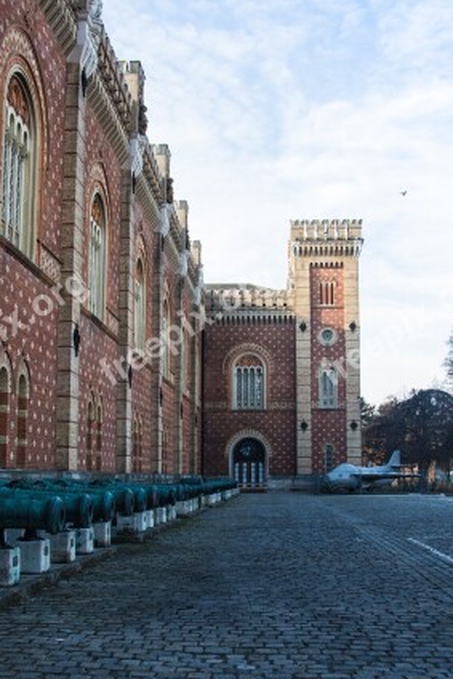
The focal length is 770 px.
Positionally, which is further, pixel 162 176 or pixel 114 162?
pixel 162 176

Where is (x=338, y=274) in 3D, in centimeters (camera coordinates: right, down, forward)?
(782, -450, 5405)

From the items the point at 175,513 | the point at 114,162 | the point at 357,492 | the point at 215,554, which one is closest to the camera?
the point at 215,554

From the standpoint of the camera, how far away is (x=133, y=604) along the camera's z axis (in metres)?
7.77

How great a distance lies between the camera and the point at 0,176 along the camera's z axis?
1508 cm

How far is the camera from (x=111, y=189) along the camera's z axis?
24.6m

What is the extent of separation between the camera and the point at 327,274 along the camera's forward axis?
54.1m

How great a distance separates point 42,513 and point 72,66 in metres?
14.7

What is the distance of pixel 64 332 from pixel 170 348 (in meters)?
19.1

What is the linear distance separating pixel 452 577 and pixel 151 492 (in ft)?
24.5

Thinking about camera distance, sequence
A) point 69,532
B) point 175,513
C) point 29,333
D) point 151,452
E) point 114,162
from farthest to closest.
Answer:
point 151,452, point 114,162, point 175,513, point 29,333, point 69,532

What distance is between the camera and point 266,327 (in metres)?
54.8

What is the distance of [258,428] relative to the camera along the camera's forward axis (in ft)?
176

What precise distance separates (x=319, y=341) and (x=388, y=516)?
30610 mm

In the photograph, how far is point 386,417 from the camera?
7482 centimetres

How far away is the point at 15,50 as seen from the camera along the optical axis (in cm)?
1602

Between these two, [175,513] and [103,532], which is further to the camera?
[175,513]

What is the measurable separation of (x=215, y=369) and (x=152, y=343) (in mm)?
23159

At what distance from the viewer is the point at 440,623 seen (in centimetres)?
694

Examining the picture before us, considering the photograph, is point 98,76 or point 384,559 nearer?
point 384,559

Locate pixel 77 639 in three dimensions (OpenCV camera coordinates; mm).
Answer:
(-1216, 2450, 6173)

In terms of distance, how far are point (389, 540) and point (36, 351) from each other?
8494 millimetres

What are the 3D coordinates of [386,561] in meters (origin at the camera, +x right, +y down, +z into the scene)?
(2.44, 3.38, 11.58)
